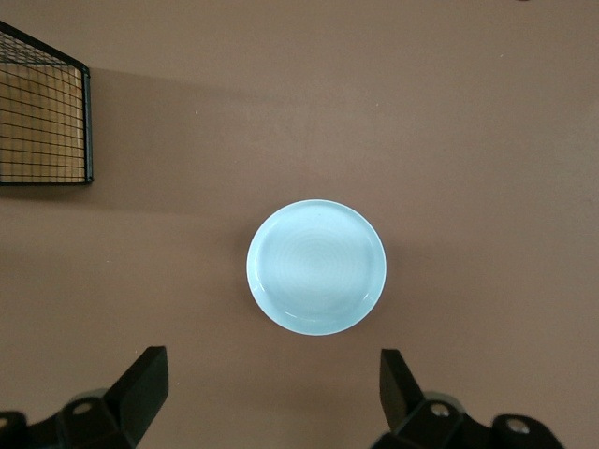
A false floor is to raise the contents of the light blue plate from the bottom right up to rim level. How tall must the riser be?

Roughly 1.8cm

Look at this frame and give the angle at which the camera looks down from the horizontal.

Roughly 82°

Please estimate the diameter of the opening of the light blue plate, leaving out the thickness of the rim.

Roughly 17.0cm

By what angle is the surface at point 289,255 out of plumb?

Roughly 88°

